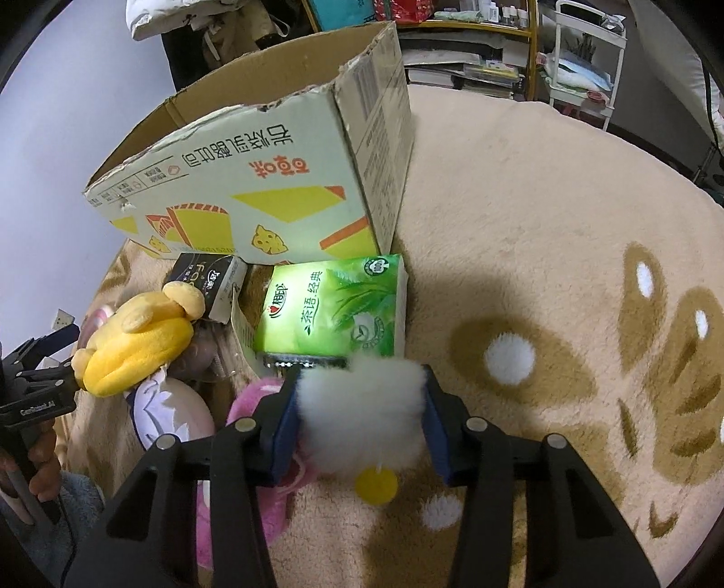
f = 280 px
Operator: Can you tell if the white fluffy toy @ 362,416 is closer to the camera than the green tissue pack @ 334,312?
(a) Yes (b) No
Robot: (a) Yes
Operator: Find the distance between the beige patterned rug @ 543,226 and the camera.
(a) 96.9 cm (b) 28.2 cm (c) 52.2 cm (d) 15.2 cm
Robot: (d) 15.2 cm
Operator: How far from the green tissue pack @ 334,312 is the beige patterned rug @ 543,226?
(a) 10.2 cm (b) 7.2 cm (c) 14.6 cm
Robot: (c) 14.6 cm
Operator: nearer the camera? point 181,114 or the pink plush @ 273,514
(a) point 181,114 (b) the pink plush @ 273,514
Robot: (b) the pink plush @ 273,514
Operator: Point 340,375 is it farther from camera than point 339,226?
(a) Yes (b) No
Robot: (b) No
